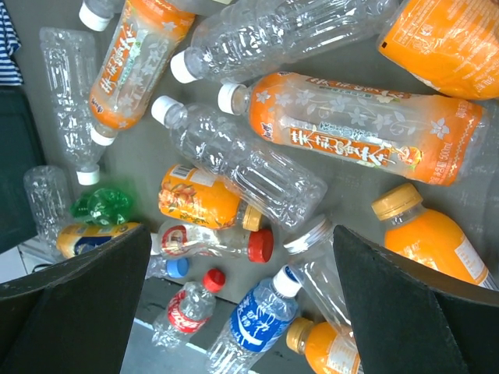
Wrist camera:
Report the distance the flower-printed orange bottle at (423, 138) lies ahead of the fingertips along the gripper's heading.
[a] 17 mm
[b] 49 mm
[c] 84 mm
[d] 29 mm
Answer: c
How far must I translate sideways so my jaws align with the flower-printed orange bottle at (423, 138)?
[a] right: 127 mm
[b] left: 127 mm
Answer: a
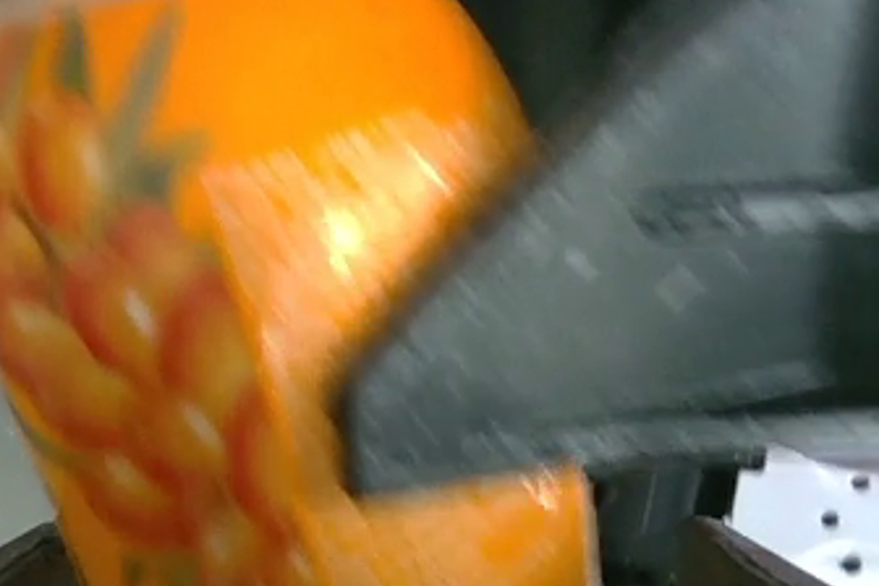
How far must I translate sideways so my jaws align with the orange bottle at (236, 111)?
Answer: Left: 12 mm.
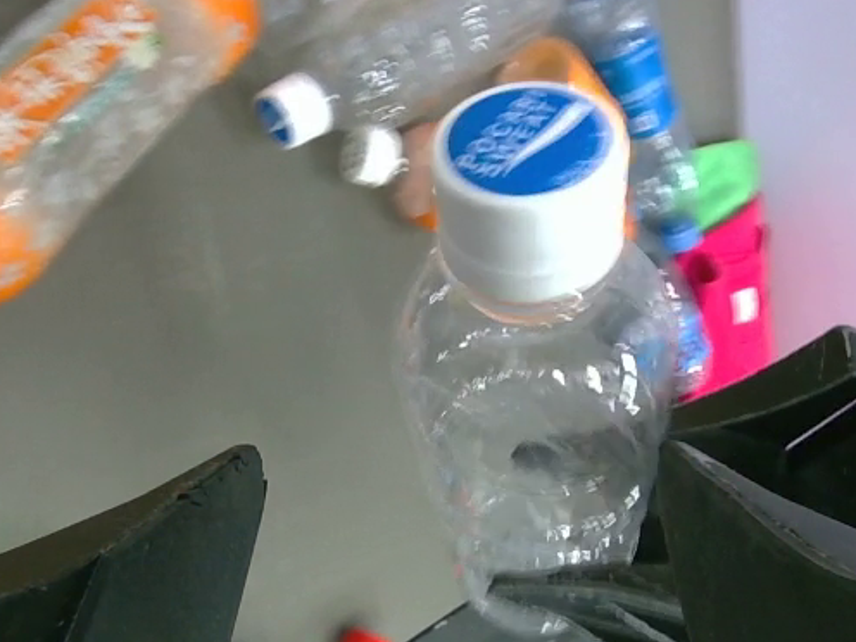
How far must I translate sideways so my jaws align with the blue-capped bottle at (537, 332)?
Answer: Right: 16 mm.
